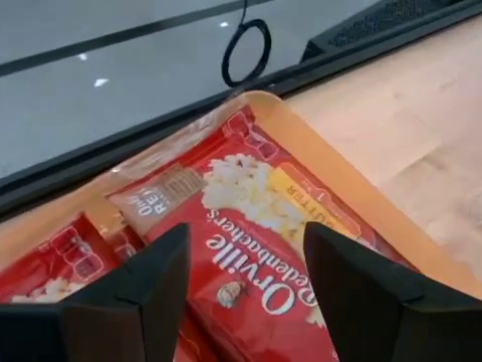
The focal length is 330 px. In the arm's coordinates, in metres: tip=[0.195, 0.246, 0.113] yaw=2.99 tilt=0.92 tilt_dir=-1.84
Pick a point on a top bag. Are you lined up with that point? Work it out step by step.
Top bag: at (267, 241)
Where the gripper would land if lowered straight down: (221, 291)
Error right in the picture ≈ 0.025 m
Error up in the picture ≈ 0.027 m
Picture right, in the arm's axes = (cos(yaw), sin(yaw)) = (cos(2.99), sin(2.99)) = (-0.989, 0.151)
Picture up, in the arm's axes = (-sin(yaw), cos(yaw)) = (-0.151, -0.989)
Move = error right × picture right + error up × picture up = 0.025 × (-0.989, 0.151) + 0.027 × (-0.151, -0.989) = (-0.029, -0.023) m
New position = tip + move = (0.195, 0.246) + (-0.029, -0.023) = (0.166, 0.223) m
Distance to move = √((-0.029)² + (-0.023)²) = 0.037 m
Lined up (within 0.02 m)? 0.037 ≥ 0.02, so no
